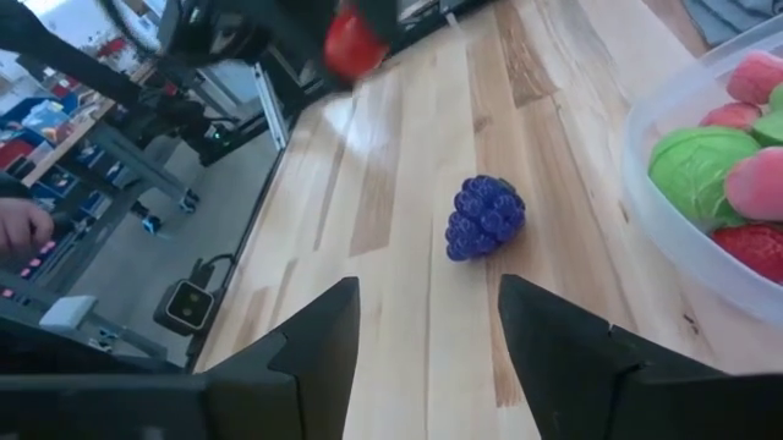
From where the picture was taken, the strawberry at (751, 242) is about 16.7 centimeters away.
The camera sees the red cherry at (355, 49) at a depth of 15.2 centimeters.
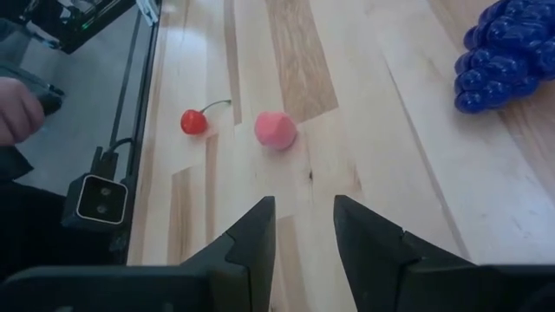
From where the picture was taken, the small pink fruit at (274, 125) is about 21.2 centimeters away.
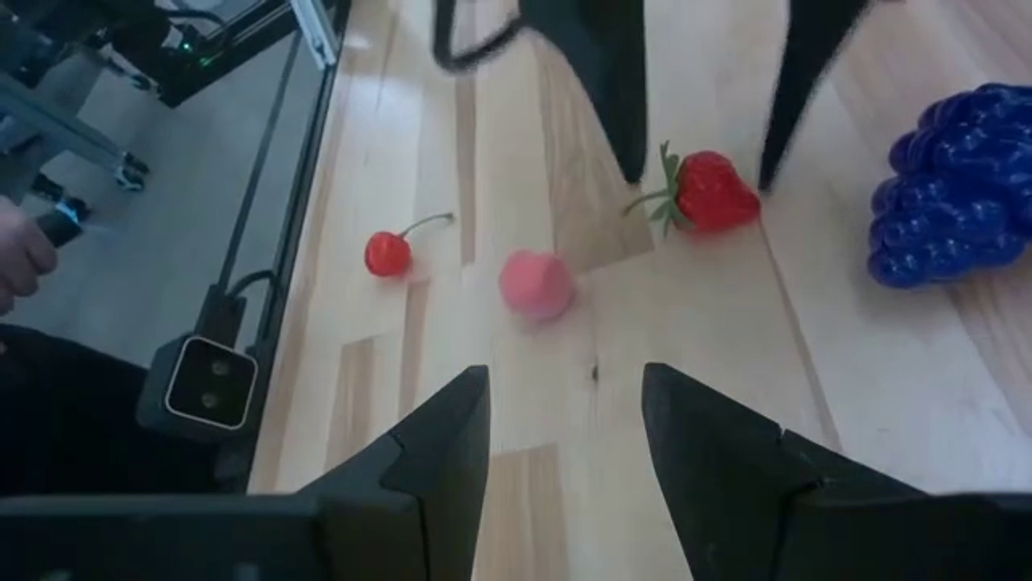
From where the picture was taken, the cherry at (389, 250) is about 28.3 centimeters away.
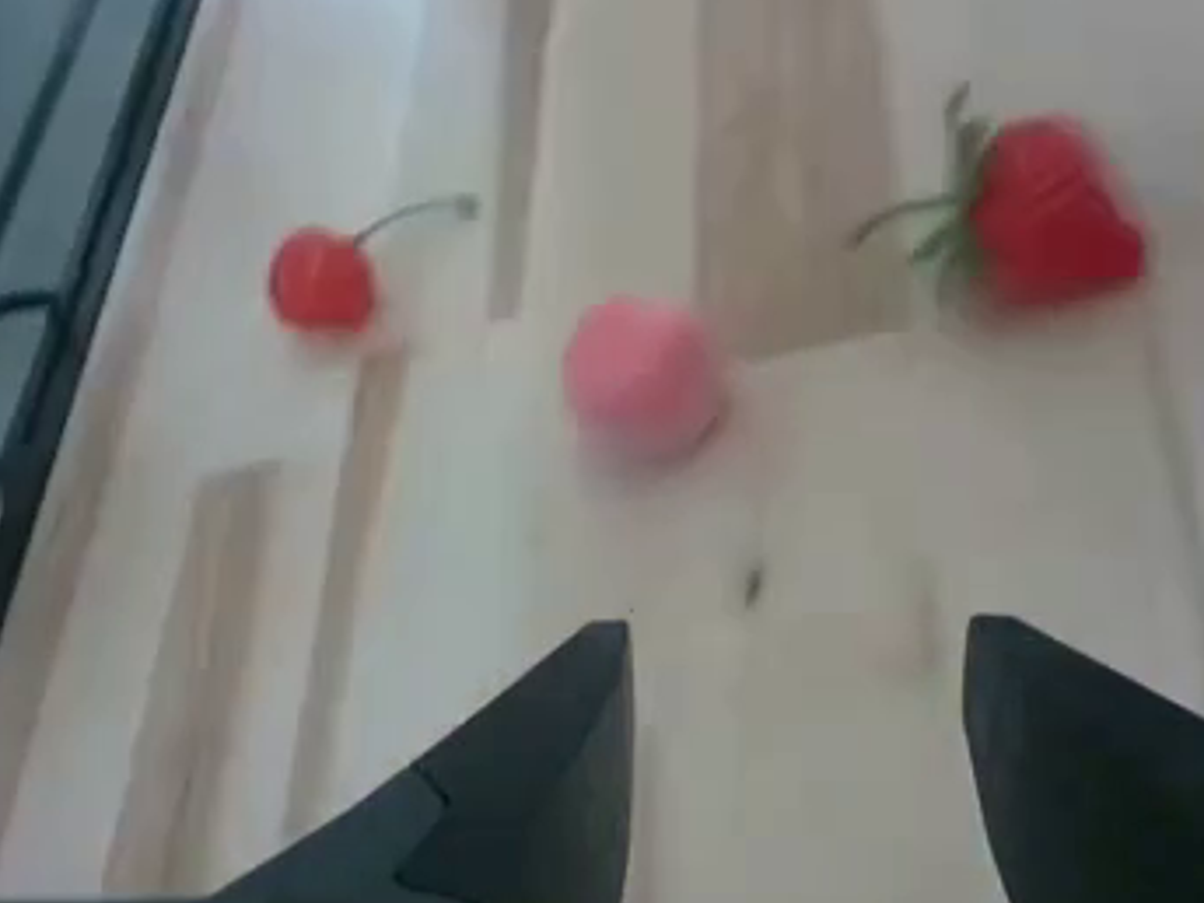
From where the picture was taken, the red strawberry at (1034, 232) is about 20.0 centimeters away.
